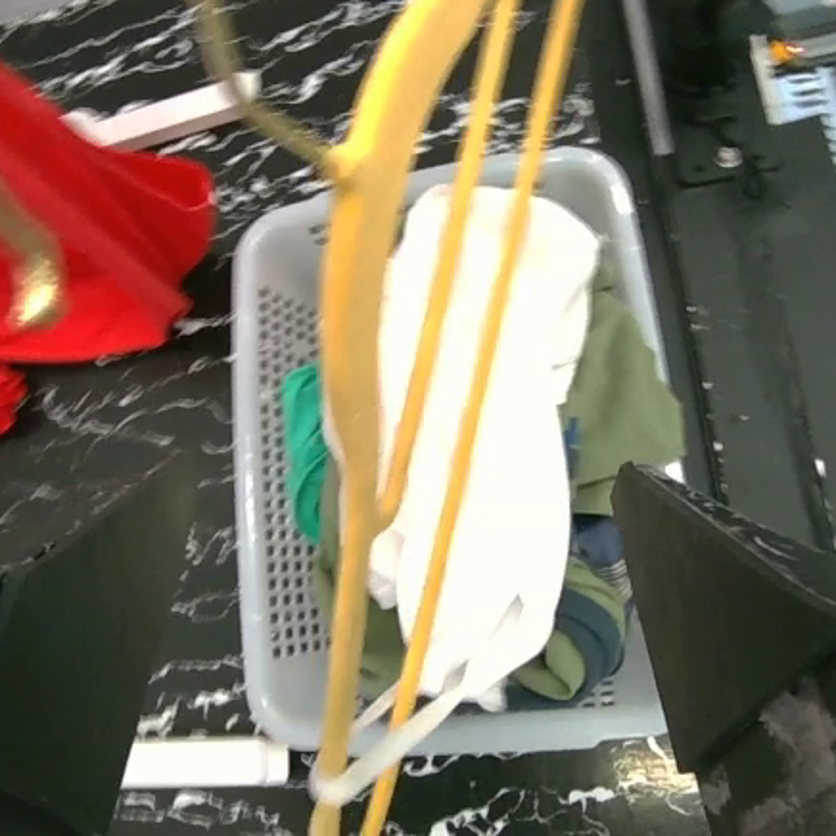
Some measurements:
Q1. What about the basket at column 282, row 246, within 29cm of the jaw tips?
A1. No

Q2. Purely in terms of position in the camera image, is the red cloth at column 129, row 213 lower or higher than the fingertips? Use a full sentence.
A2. The red cloth at column 129, row 213 is higher in the camera image.

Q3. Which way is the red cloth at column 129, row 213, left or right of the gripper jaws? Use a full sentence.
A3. Horizontally, the red cloth at column 129, row 213 is offset from the gripper to the left.

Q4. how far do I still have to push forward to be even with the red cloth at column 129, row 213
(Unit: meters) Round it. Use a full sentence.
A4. In the gripper's forward direction, the gap from the tips to the red cloth at column 129, row 213 measures 0.33m.

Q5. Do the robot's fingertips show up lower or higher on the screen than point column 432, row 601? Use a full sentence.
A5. In the 2D image, the robot's fingertips appear higher than point column 432, row 601.

